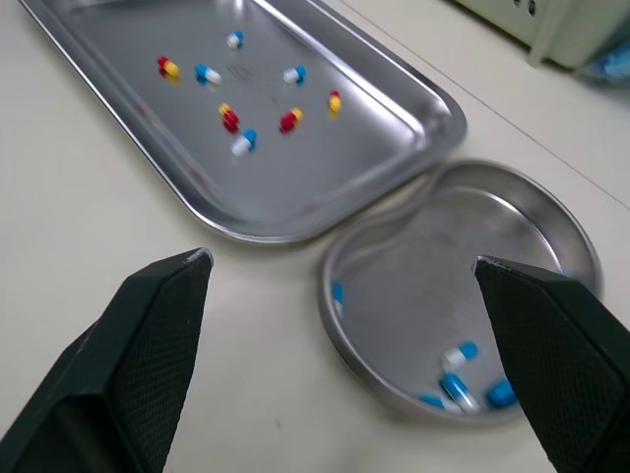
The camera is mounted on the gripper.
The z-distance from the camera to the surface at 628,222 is 0.278 metres.
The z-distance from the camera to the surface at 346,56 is 0.322 metres.
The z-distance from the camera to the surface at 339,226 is 0.210 metres.
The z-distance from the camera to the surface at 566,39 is 0.370 metres.
